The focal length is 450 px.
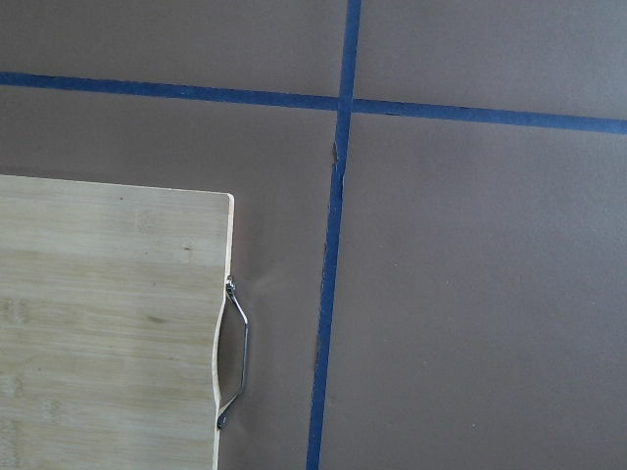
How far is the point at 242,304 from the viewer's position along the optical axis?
35.0cm

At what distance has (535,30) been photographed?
1.095ft

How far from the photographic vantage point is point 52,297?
337 millimetres

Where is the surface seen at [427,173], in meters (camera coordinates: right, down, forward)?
(0.086, -0.045, 0.342)

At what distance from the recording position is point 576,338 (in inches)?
13.69

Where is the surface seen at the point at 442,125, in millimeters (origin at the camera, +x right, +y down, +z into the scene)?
(97, -81, 339)

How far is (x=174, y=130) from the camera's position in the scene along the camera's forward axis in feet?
1.13

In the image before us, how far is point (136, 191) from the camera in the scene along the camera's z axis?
333 millimetres

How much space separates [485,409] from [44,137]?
40.1cm

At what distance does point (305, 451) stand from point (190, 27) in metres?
0.34

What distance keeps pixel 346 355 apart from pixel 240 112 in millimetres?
204

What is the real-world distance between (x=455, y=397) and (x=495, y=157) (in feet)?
0.61

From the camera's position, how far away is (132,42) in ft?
1.12

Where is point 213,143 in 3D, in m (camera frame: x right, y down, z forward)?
(-0.077, -0.068, 0.344)

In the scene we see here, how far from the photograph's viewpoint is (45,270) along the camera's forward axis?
1.102ft

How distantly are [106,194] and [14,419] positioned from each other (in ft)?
0.61

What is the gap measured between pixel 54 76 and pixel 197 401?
0.27m

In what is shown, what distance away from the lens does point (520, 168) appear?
340mm
